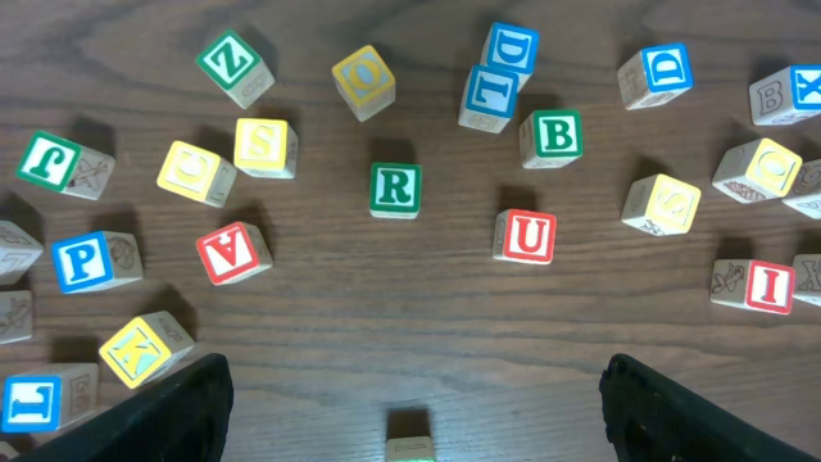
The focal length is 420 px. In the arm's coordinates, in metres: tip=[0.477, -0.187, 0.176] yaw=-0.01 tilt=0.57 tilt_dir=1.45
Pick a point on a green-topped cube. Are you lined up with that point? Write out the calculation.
Green-topped cube: pixel (394, 177)
Where the gripper would land: (391, 312)
Gap right in the image ≈ -0.001 m
Gap up in the image ≈ 0.082 m
Image right, in the arm's axes = (cos(yaw), sin(yaw)) = (cos(-0.01), sin(-0.01)) = (1.000, -0.010)
Image up, in the arm's axes = (-sin(yaw), cos(yaw)) = (0.010, 1.000)
Move = gap right × image right + gap up × image up = -0.001 × (1.000, -0.010) + 0.082 × (0.010, 1.000) = (0.000, 0.082) m
Goal = tip + move = (0.477, -0.187) + (0.000, 0.082) = (0.477, -0.105) m
Length of the move = √(0.000² + 0.082²) = 0.082 m
Lined up (within 0.02 m)? 0.082 ≥ 0.02, so no
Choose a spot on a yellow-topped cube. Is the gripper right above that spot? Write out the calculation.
Yellow-topped cube: pixel (198, 175)
Where the gripper would land: (391, 312)
Gap right in the image ≈ -0.117 m
Gap up in the image ≈ 0.081 m
Image right, in the arm's axes = (cos(yaw), sin(yaw)) = (cos(-0.01), sin(-0.01)) = (1.000, -0.010)
Image up, in the arm's axes = (-sin(yaw), cos(yaw)) = (0.010, 1.000)
Move = gap right × image right + gap up × image up = -0.117 × (1.000, -0.010) + 0.081 × (0.010, 1.000) = (-0.116, 0.082) m
Goal = tip + move = (0.477, -0.187) + (-0.116, 0.082) = (0.361, -0.105) m
Length of the move = √((-0.116)² + 0.082²) = 0.142 m
Lined up (within 0.02 m)? 0.142 ≥ 0.02, so no
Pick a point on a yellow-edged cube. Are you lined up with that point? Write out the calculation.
Yellow-edged cube: pixel (662, 199)
Where the gripper would land: (391, 312)
Gap right in the image ≈ 0.165 m
Gap up in the image ≈ 0.073 m
Image right, in the arm's axes = (cos(yaw), sin(yaw)) = (cos(-0.01), sin(-0.01)) = (1.000, -0.010)
Image up, in the arm's axes = (-sin(yaw), cos(yaw)) = (0.010, 1.000)
Move = gap right × image right + gap up × image up = 0.165 × (1.000, -0.010) + 0.073 × (0.010, 1.000) = (0.166, 0.071) m
Goal = tip + move = (0.477, -0.187) + (0.166, 0.071) = (0.643, -0.116) m
Length of the move = √(0.166² + 0.071²) = 0.181 m
Lined up (within 0.02 m)? 0.181 ≥ 0.02, so no
